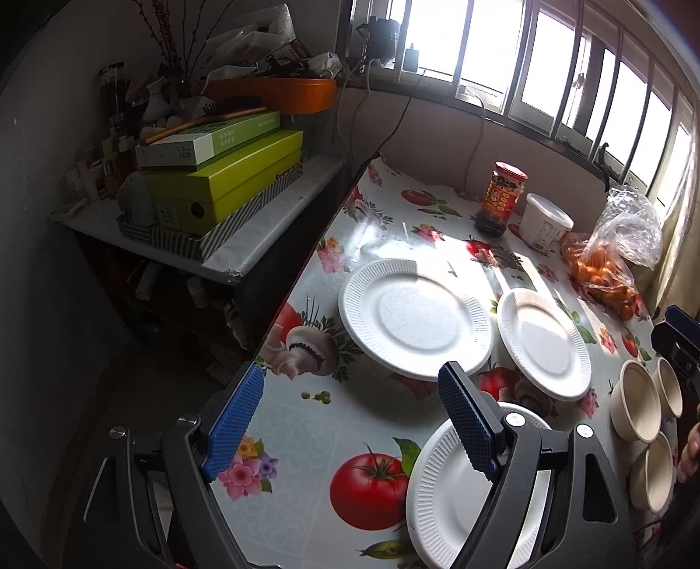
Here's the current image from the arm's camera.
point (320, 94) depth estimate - 0.440 meters
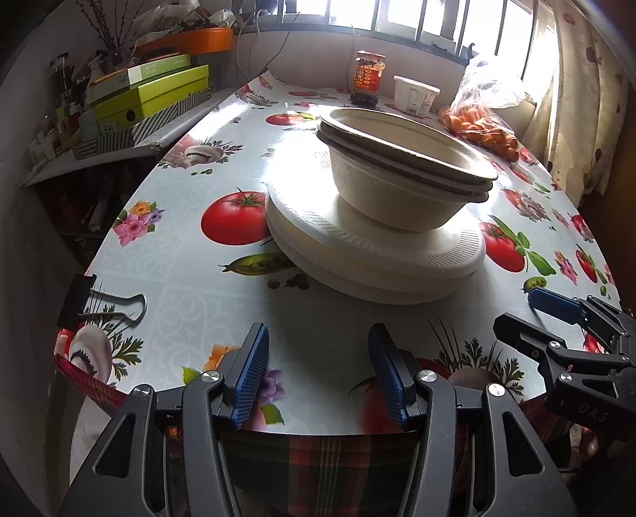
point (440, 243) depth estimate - 0.153 meters
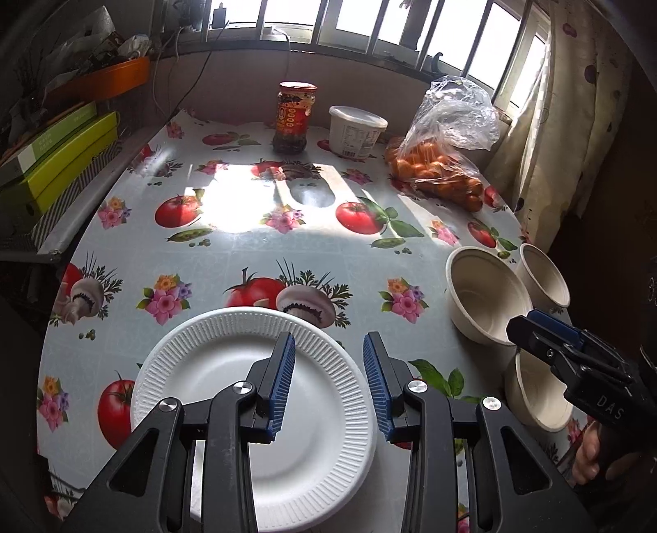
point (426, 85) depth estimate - 0.501 meters
